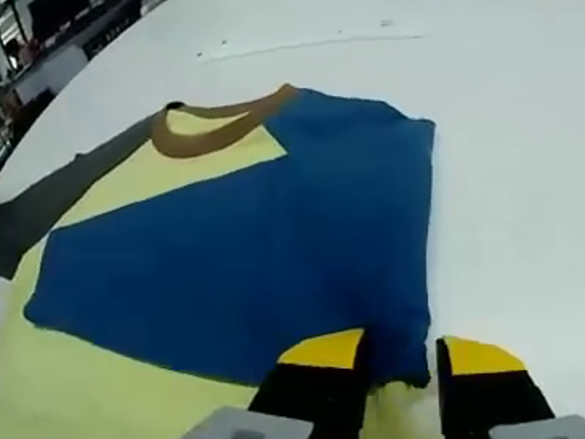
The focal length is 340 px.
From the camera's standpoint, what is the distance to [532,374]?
96 millimetres

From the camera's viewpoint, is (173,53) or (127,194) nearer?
(127,194)

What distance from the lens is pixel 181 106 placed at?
295mm

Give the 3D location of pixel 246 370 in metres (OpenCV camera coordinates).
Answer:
(-0.024, 0.065, 0.136)

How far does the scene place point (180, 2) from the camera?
28.45 inches

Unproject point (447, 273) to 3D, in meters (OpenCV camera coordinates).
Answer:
(0.066, 0.025, 0.135)

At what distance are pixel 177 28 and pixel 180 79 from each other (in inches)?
10.55

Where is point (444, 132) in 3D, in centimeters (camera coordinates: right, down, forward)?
(9.1, -5.3, 18.4)

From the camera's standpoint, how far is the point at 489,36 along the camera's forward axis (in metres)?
0.24

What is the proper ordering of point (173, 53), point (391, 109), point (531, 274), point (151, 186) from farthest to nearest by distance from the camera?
point (173, 53) → point (151, 186) → point (391, 109) → point (531, 274)

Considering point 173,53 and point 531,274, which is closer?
point 531,274

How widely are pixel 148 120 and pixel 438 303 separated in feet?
0.97

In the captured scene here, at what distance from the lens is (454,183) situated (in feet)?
0.53

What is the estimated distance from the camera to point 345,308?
0.441 ft

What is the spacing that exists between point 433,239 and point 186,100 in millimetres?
268

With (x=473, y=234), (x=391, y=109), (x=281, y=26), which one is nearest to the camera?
(x=473, y=234)

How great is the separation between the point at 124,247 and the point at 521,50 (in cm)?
35.0

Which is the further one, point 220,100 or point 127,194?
point 220,100

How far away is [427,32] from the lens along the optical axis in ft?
0.88

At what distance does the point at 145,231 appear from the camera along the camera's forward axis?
20.8 cm

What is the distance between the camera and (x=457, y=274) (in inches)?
5.23

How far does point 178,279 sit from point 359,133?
133mm

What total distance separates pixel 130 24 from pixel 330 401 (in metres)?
2.52
